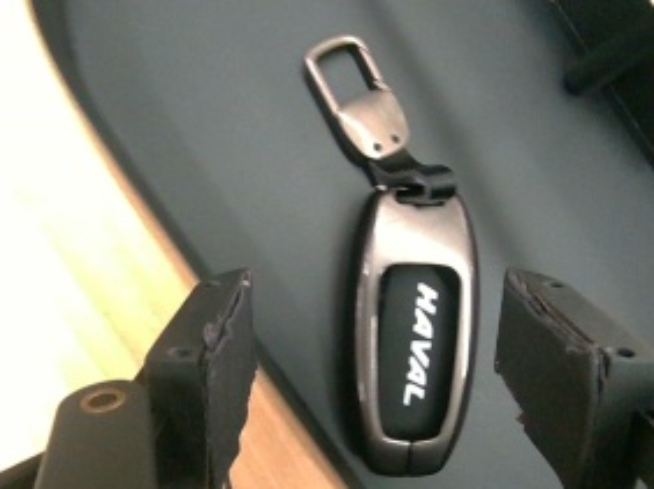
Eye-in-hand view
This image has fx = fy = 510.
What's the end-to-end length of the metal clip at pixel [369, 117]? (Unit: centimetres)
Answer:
4.3
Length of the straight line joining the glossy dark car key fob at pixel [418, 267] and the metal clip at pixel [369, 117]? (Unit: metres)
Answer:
0.053
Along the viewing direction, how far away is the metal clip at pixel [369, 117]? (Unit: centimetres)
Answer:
16.4
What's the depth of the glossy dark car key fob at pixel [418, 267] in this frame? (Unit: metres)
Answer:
0.149
